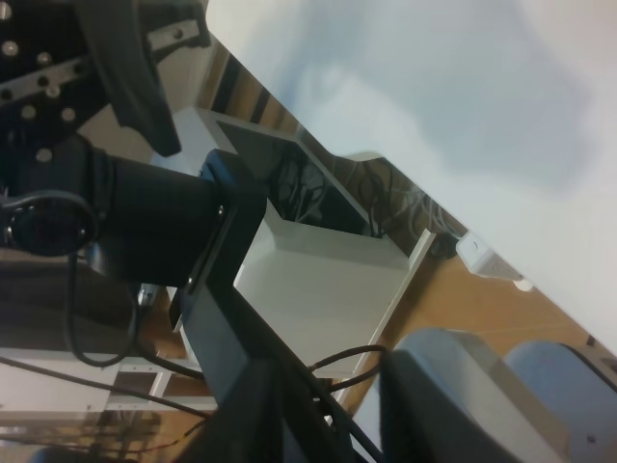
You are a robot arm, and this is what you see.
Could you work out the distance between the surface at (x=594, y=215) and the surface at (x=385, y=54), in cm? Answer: approx. 18.7 cm
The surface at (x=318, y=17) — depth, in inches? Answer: approx. 18.0 in
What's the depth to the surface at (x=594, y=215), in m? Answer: approx. 0.241 m
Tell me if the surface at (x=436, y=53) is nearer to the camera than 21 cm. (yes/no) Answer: no
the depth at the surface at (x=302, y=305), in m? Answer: approx. 1.214 m
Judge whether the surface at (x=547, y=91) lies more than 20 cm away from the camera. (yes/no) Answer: yes
